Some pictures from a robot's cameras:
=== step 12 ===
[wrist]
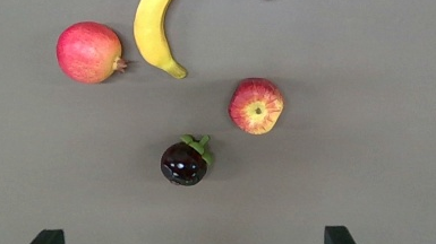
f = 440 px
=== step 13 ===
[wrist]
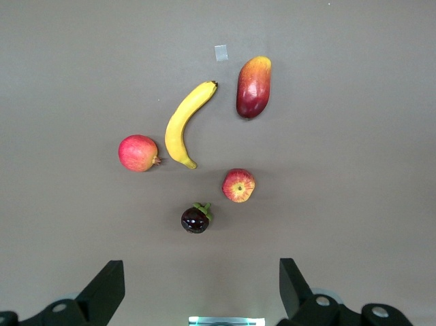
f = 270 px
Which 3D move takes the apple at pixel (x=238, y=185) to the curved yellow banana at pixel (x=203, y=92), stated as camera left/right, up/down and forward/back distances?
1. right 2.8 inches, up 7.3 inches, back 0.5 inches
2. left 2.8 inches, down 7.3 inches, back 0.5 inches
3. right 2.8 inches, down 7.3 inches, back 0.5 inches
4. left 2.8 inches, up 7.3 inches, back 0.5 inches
4

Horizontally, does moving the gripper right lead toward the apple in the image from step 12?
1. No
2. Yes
2

